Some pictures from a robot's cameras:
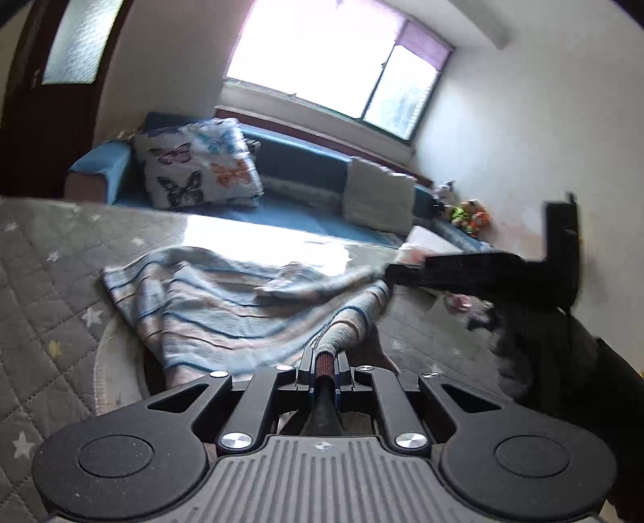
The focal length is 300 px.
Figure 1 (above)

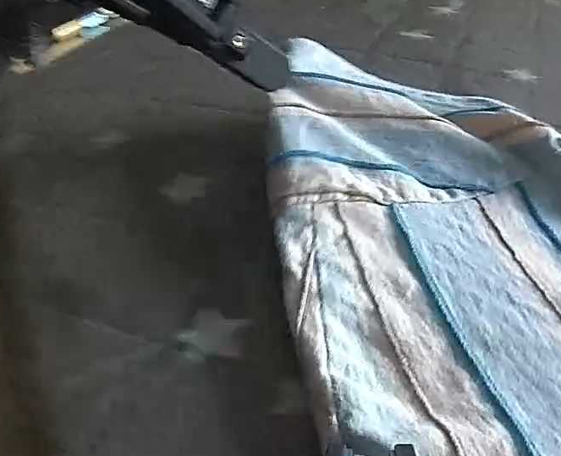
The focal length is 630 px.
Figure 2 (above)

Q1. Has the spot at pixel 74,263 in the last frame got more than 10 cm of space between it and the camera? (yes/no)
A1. yes

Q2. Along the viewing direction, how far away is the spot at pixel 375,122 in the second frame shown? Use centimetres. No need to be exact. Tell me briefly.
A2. Roughly 29 cm from the viewpoint.

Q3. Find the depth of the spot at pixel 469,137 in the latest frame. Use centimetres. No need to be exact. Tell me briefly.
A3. Approximately 29 cm.

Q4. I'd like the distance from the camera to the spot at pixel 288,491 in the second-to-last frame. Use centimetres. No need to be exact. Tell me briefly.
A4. I'd estimate 5 cm.

